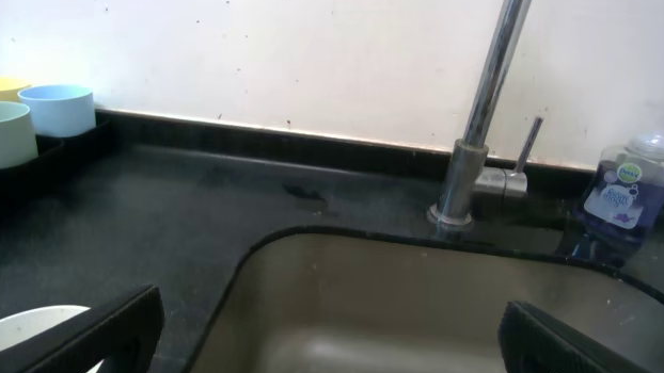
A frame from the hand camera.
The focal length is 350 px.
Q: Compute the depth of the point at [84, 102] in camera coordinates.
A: The point at [84, 102] has a depth from the camera of 44.4 cm.
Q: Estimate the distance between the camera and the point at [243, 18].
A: The point at [243, 18] is at a depth of 44.2 cm.
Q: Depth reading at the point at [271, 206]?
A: The point at [271, 206] appears at a camera distance of 41.3 cm.
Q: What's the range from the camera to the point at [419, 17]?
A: From the look of it, the point at [419, 17] is 42.4 cm from the camera.
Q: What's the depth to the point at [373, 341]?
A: From the viewpoint of this photo, the point at [373, 341] is 45.6 cm away.
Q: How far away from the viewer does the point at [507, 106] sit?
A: The camera is separated from the point at [507, 106] by 46.4 cm.
